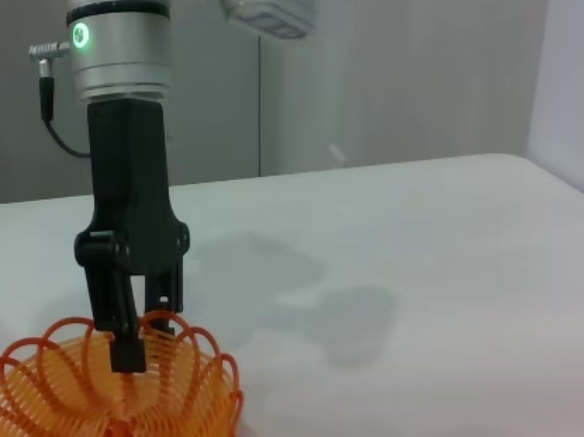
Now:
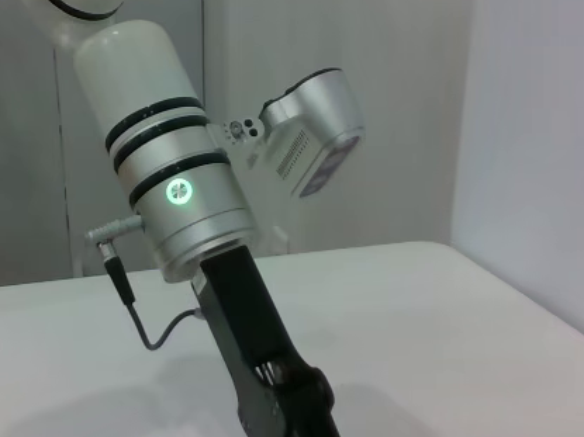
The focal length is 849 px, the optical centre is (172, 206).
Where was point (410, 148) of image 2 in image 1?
[484, 55]
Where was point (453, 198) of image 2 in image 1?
[531, 107]
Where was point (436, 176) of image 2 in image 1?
[513, 84]
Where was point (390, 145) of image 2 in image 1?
[461, 53]
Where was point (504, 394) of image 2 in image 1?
out of view
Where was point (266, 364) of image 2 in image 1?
moved
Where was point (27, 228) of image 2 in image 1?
[78, 148]
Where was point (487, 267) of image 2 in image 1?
[566, 179]
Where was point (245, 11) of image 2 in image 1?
out of view
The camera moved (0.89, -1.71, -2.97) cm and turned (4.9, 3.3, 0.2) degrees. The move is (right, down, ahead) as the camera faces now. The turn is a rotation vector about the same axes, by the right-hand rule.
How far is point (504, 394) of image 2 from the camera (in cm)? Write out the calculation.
In image 1: out of view, so can't triangulate
Estimated depth: about 62.3 cm
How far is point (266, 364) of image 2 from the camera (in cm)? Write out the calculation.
In image 1: it moved, so can't triangulate
Estimated depth: about 41.6 cm
